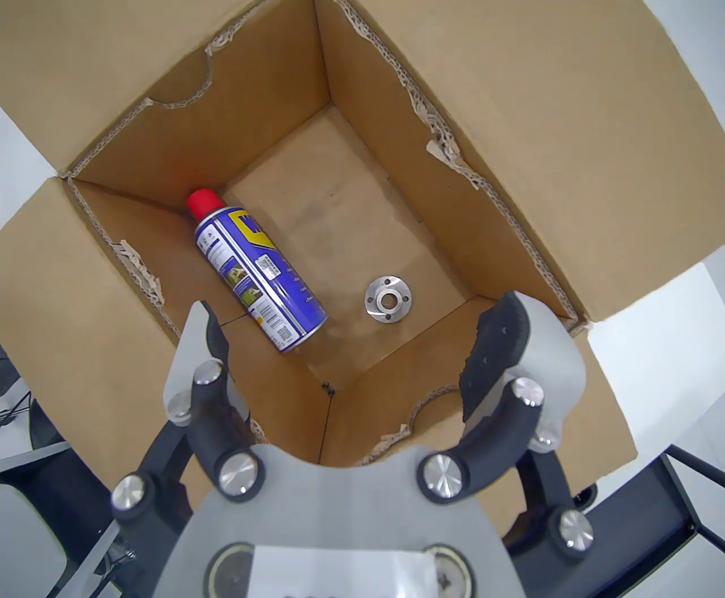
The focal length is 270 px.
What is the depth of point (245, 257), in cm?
26.7
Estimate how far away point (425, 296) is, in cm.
32.8
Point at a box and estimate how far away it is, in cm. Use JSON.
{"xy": [509, 142], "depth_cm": 15.7}
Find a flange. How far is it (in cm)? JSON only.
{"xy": [389, 298], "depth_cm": 32.8}
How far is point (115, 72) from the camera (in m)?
0.16
